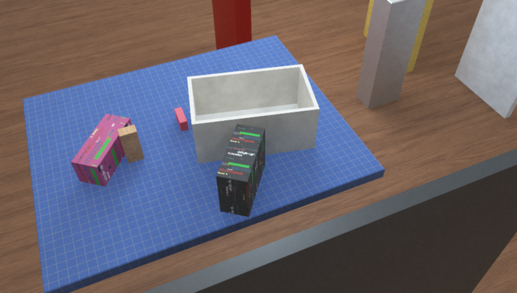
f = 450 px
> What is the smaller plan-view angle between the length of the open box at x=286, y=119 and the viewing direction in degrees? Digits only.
81
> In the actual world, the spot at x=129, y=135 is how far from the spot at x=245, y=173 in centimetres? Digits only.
29.2
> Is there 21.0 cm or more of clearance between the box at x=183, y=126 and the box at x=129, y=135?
No
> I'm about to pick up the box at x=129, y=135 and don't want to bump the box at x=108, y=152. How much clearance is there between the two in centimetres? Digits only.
0.5
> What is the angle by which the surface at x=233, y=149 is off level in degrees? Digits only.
0
